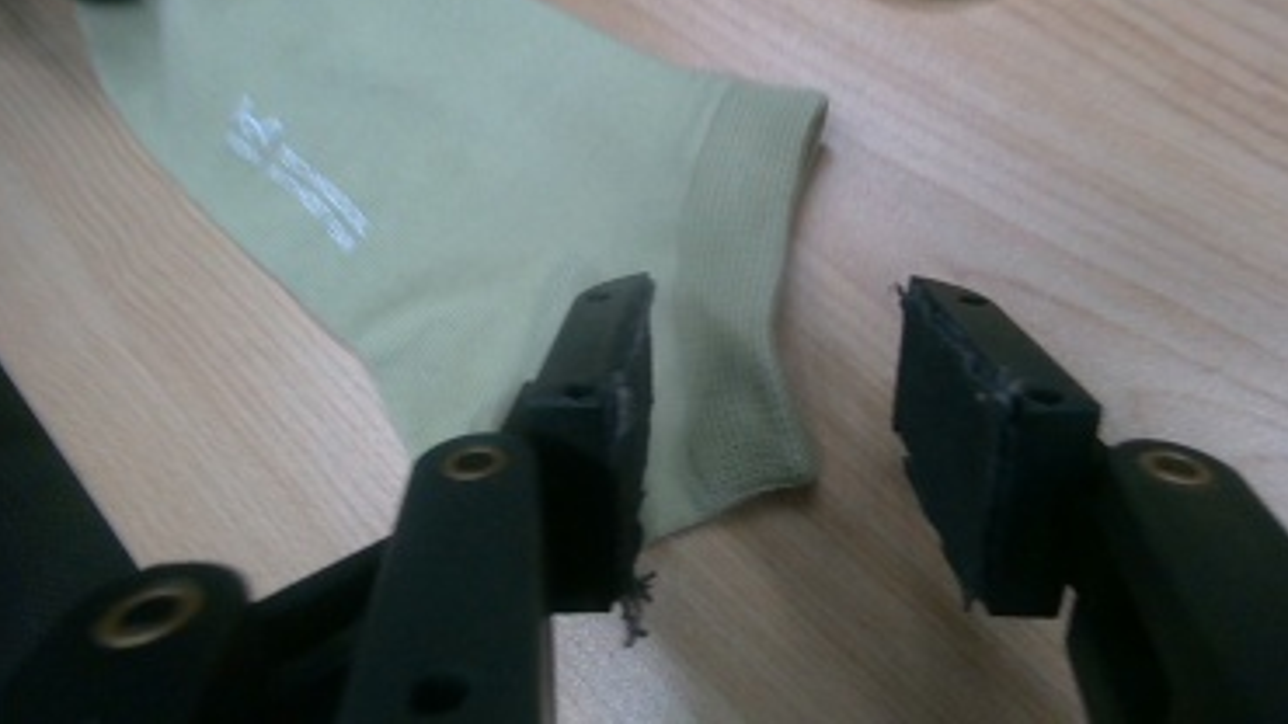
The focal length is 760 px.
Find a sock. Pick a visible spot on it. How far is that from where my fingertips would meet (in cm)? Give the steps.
Where the fingertips would meet: pixel (761, 364), depth ≈ 11.2 cm
Sock: pixel (454, 161), depth ≈ 14.3 cm
Forward = object depth - fingertip depth = 14.3 - 11.2 = 3.1 cm
Right of the fingertips ≈ -5.6 cm
Down from the fingertips ≈ -3.6 cm
Distance = sqrt(forward^2 + right^2 + down^2) = sqrt(3.1^2 + (-5.6)^2 + (-3.6)^2) = 7.3 cm
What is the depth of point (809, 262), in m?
0.127
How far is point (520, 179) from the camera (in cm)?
14.0
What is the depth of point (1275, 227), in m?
0.116
